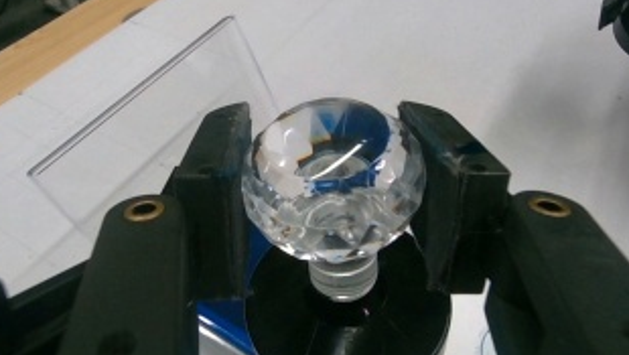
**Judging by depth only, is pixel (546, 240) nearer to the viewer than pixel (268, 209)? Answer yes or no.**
yes

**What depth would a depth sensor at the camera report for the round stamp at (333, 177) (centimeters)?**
~8.9cm

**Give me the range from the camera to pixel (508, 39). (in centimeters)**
~38.9cm

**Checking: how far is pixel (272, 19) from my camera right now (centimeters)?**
~40.9cm

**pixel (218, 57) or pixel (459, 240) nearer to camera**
pixel (459, 240)

